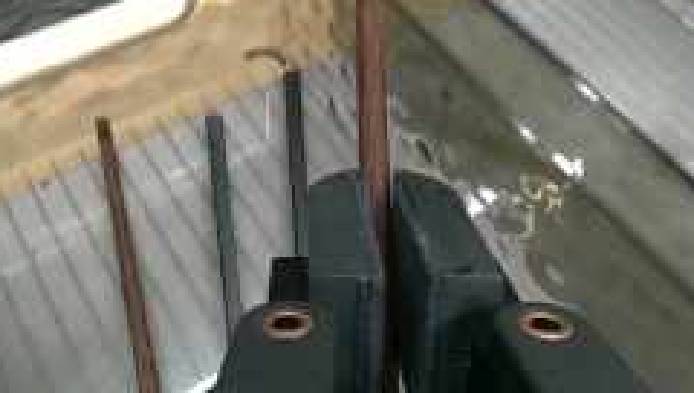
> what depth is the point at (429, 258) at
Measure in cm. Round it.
roughly 8 centimeters
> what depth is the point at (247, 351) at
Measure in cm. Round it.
roughly 7 centimeters
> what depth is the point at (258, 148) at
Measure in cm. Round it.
roughly 23 centimeters
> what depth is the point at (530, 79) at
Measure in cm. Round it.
roughly 18 centimeters
